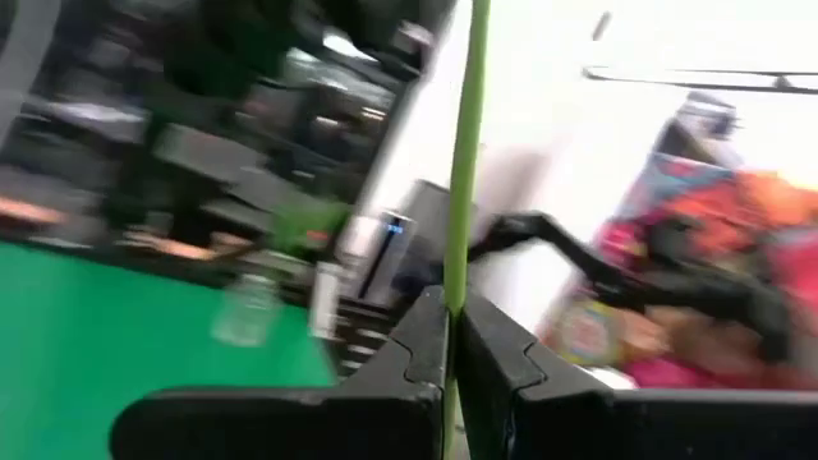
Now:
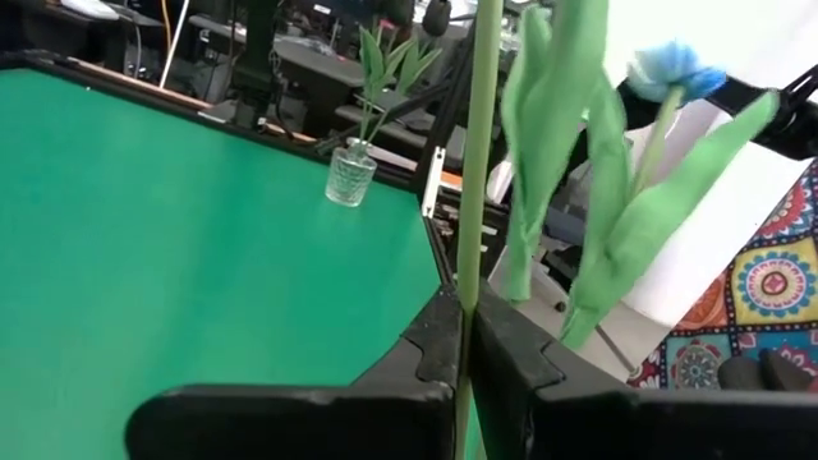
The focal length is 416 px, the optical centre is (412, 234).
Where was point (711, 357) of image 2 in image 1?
hidden
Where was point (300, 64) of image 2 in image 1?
[159, 156]
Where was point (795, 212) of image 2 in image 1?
hidden
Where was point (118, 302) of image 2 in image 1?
out of view
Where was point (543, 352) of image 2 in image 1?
on the gripper
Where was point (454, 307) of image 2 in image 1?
on the gripper
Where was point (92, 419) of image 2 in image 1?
out of view
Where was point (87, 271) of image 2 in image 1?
out of view
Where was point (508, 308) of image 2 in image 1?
on the gripper
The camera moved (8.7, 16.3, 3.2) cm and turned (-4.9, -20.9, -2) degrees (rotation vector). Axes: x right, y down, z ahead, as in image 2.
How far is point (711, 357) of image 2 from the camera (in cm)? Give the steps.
Same point in image 1: hidden, so can't triangulate
Depth by eye ≈ 190.5 cm
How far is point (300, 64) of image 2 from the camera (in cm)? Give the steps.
Same point in image 1: (159, 156)
Lens distortion: small
Without the rotation = (159, 156) rotated by (4.9, 20.9, 2) degrees = (336, 126)
Disparity in y = 126 - 64 = 62 px
Pixels from centre = 126 - 234 = -108 px
Depth = (focal length · move down - pixels from centre · move ahead) / disparity = (416 · 16.3 - (-108) · 3.2) / 62 = (6780.8 - (-345.6)) / 62 = 7126.4 / 62 = 114.9 cm
